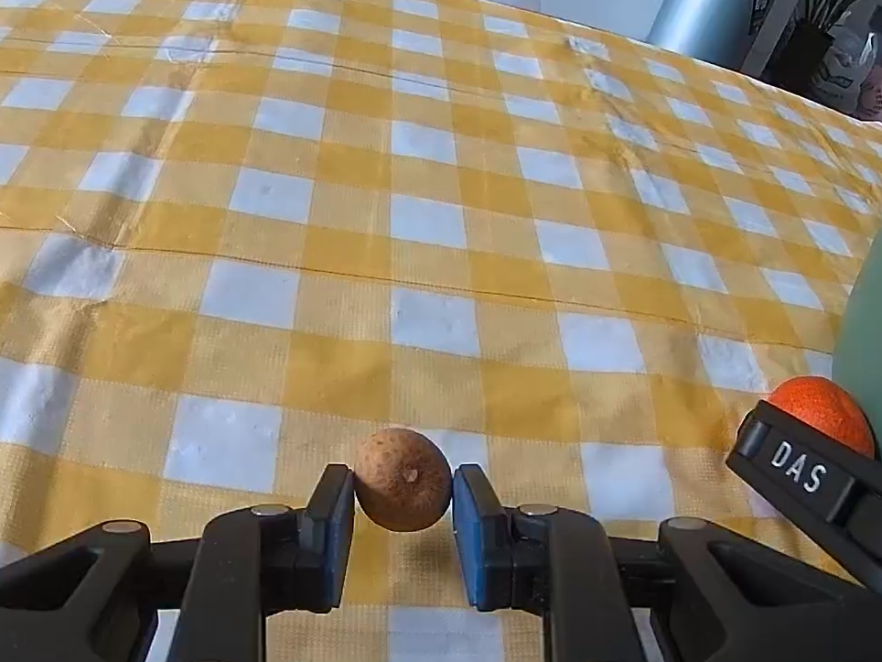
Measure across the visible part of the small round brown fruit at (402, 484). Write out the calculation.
Actual size ~ 2.3 cm
Edge pixels: (402, 428), (402, 532)
Apparent size = 532 - 428 = 104 px
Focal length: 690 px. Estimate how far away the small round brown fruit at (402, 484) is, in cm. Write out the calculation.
Distance from the camera = focal length * actual size / apparent size = 690 * 2.3 / 104 = 15.3 cm
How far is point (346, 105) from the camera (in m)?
0.313
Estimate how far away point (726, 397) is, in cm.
23.7
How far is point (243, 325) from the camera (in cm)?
21.2
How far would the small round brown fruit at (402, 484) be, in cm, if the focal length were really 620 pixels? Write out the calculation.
Distance from the camera = focal length * actual size / apparent size = 620 * 2.3 / 104 = 13.7 cm
